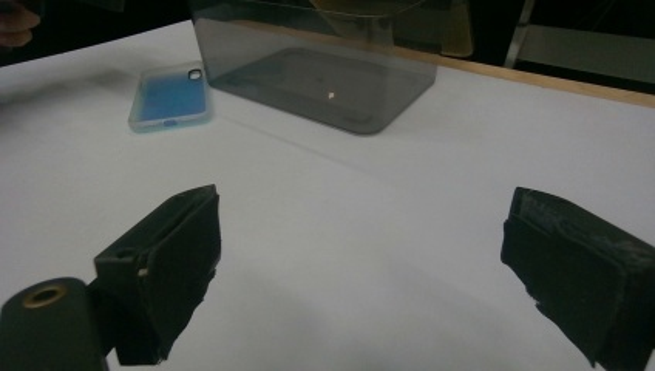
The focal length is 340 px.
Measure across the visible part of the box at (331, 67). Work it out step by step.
Physical size ≈ 24.5 cm
Opposite edges: (206, 67), (434, 67)
Apparent size = 434 − 206 = 228 px
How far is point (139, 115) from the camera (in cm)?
33.4
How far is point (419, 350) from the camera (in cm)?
15.5
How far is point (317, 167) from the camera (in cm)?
26.4
